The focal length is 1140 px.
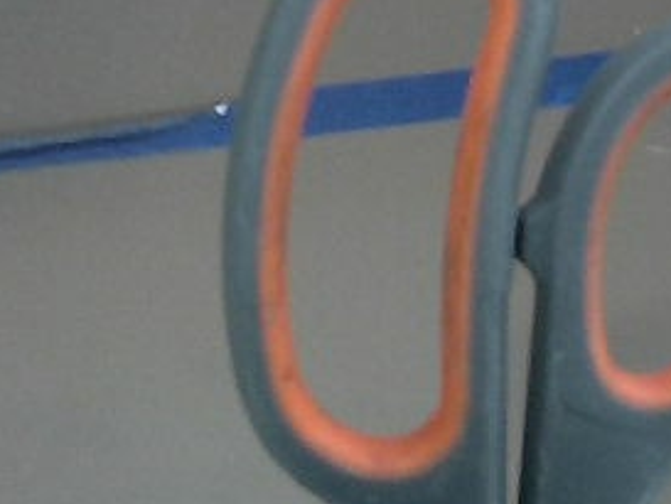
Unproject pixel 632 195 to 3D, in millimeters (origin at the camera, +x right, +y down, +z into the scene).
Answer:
(63, -12, 241)

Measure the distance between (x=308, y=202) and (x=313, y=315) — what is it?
24mm

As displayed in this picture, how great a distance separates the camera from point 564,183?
136 mm

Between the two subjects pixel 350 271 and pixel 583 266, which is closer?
pixel 583 266

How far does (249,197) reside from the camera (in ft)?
0.733

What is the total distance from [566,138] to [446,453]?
0.041 metres

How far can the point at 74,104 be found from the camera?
24.2cm

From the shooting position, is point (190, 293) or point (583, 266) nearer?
point (583, 266)

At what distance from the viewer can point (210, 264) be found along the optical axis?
245 mm

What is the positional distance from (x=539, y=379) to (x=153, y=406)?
0.425ft

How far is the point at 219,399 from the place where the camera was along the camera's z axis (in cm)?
24.9

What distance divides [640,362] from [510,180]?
118mm

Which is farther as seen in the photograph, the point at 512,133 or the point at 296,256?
the point at 296,256

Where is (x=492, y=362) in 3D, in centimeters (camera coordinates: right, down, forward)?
(1.9, 1.4, 13.9)

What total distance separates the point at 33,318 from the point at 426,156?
91mm

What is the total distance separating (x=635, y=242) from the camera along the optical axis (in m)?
0.242

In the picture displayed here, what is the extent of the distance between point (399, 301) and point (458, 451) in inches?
4.26

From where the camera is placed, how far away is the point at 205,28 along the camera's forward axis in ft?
0.786

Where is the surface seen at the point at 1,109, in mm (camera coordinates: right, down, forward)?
(-69, -29, 243)

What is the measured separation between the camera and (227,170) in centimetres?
23.1

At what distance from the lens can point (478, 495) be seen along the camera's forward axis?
138 millimetres
